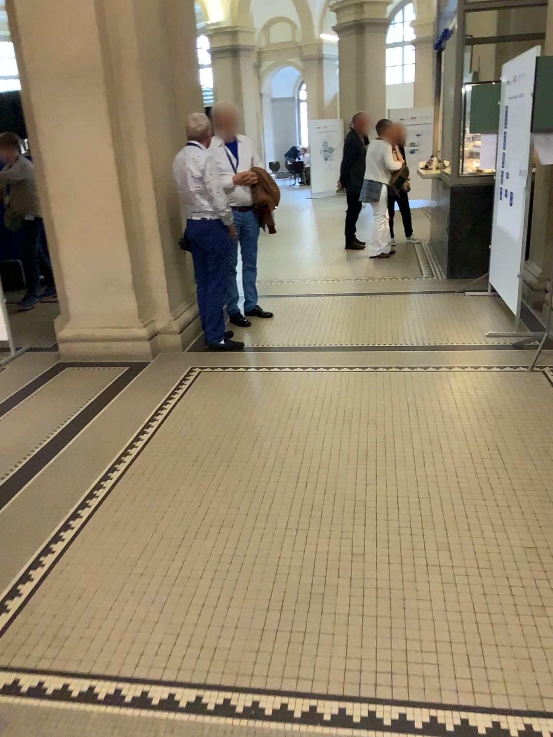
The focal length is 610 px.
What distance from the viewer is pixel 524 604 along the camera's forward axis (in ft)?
6.50

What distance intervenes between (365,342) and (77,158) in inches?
94.7

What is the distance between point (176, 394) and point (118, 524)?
4.59 feet

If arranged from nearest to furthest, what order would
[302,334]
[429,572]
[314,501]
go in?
[429,572], [314,501], [302,334]

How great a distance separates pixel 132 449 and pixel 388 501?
1368 millimetres

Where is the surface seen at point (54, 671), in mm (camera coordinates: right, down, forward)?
(-666, 910, 1833)

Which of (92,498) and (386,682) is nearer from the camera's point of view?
(386,682)

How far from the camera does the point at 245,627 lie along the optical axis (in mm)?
1957

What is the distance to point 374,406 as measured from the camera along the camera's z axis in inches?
139

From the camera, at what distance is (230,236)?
14.7ft

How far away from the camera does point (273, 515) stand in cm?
255

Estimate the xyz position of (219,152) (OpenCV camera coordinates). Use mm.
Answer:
(-419, -1525, 4375)

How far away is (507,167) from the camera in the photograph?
452 cm

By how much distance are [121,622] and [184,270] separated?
340 centimetres

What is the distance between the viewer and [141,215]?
437 centimetres

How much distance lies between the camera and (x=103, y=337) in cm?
457

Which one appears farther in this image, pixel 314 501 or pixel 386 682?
pixel 314 501

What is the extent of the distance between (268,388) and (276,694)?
2295 millimetres

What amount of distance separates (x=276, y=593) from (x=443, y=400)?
6.00ft

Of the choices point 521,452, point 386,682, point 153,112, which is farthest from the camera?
point 153,112

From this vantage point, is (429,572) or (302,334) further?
(302,334)

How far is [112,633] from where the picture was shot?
77.5 inches

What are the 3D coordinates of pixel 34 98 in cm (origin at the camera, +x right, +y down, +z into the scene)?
(-160, -177, 404)
